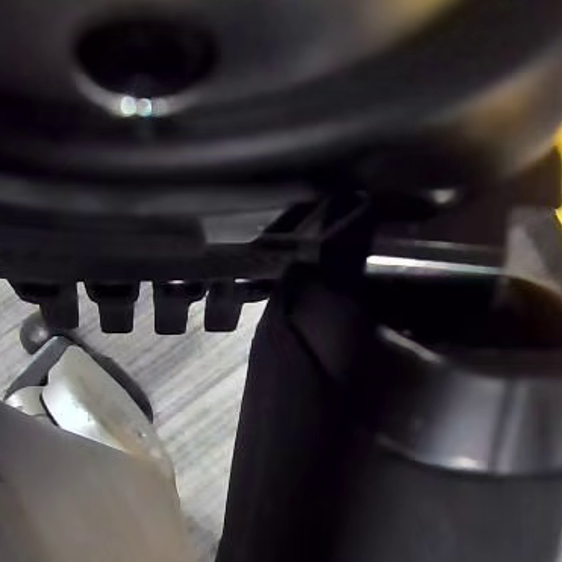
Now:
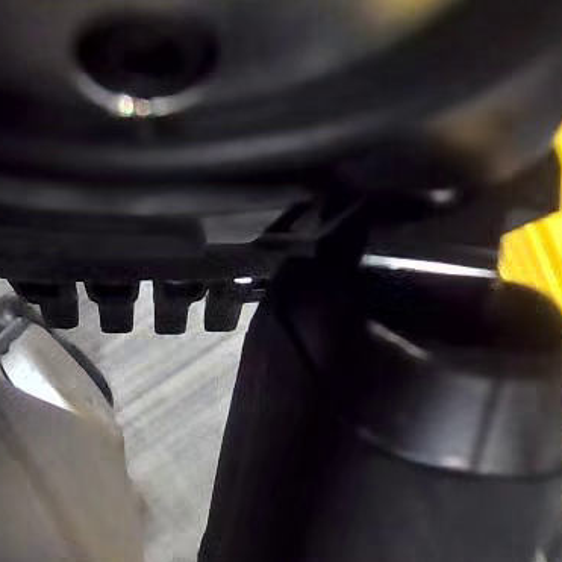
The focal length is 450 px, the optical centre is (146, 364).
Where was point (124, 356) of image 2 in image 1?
[163, 368]
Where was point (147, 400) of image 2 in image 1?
[190, 412]
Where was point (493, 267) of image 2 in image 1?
on the gripper
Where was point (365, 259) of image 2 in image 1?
on the gripper
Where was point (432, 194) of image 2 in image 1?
on the gripper
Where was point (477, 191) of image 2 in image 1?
on the gripper
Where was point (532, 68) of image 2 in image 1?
on the gripper
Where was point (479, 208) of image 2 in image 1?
on the gripper
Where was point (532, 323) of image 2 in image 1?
on the gripper
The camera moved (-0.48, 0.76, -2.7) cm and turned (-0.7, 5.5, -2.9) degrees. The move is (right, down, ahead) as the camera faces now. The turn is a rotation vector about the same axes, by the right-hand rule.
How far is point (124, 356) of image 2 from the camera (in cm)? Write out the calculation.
Same point in image 1: (163, 368)
Lens distortion: small
Without the rotation = (163, 368) rotated by (0.7, -5.5, 2.9) degrees = (120, 362)
Disparity in y = 362 - 356 = 6 px, too small to triangulate
Depth by eye: about 59.2 cm
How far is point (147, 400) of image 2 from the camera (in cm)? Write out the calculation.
Same point in image 1: (190, 412)
Lens distortion: small
Without the rotation = (190, 412) rotated by (0.7, -5.5, 2.9) degrees = (144, 407)
Disparity in y = 407 - 400 = 7 px, too small to triangulate
Depth by eye: about 60.6 cm
